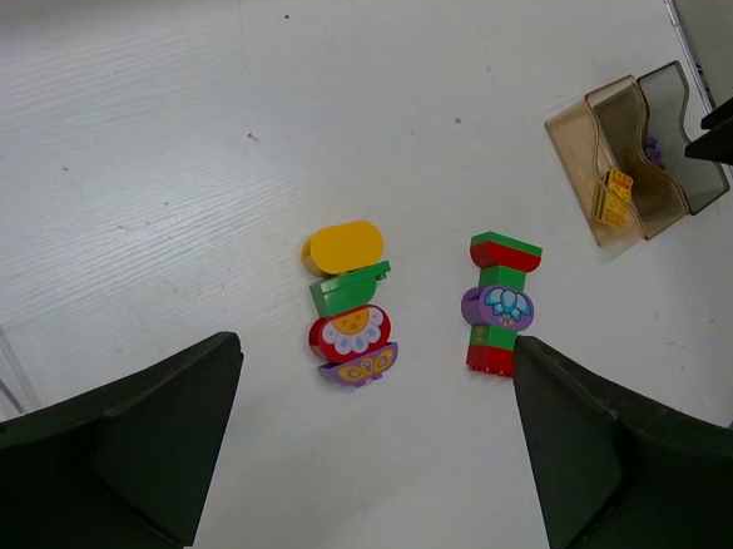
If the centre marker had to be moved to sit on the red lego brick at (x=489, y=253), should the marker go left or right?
right

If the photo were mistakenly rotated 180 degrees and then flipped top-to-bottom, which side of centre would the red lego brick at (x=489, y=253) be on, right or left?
left

